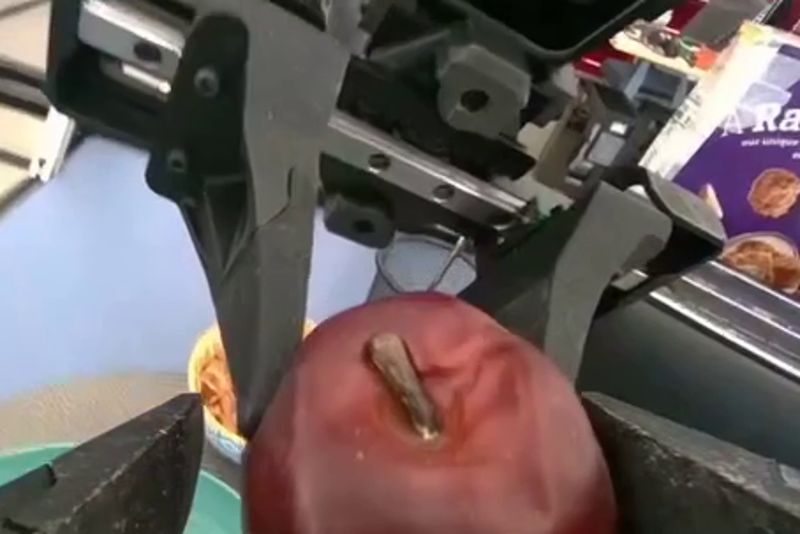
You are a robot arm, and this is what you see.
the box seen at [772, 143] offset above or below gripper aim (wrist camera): 3.3 cm up.
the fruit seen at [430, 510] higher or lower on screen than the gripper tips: Lower.
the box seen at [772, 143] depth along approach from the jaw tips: 29.3 cm.
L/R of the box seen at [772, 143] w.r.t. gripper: Right.
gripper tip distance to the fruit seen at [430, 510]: 3.4 cm.
